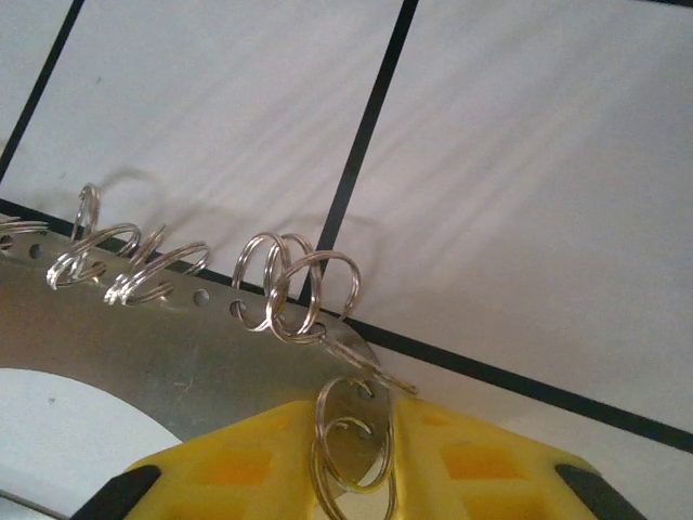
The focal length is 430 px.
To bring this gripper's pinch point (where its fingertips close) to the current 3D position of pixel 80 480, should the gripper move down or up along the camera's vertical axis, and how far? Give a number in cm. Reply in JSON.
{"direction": "down", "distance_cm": 1.8}

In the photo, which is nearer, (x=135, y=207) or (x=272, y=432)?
(x=272, y=432)

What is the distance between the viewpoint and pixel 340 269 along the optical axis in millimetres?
103

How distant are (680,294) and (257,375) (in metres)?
0.095

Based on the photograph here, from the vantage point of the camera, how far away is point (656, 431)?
0.087m

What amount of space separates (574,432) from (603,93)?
78 millimetres

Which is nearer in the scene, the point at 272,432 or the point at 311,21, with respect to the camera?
the point at 272,432

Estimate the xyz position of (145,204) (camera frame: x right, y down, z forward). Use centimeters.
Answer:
(-5.3, -1.6, 11.3)

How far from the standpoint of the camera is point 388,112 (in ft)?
0.354

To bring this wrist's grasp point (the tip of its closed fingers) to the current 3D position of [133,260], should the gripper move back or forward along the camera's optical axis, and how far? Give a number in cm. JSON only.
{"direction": "forward", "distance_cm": 1.8}

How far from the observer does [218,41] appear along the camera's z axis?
0.391ft

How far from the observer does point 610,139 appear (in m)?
0.099

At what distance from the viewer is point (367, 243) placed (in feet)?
0.337

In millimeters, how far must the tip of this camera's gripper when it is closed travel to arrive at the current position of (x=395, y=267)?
36

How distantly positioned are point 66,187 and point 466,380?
117mm

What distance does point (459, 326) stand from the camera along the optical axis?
9.6 cm

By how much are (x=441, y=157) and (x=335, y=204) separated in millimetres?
28

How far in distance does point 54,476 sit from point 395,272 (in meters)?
0.097

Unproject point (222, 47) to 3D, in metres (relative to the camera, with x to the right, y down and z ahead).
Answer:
(-0.035, -0.061, 0.119)

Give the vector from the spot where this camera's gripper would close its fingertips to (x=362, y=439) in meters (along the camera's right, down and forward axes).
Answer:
(0.001, 0.004, 0.002)

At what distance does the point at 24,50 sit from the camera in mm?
129

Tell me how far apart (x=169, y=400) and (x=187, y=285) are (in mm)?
28

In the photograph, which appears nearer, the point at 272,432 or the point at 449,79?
the point at 272,432

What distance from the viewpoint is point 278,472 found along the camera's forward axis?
63 millimetres

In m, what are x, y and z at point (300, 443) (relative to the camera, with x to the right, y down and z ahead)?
(-0.008, 0.030, 0.071)
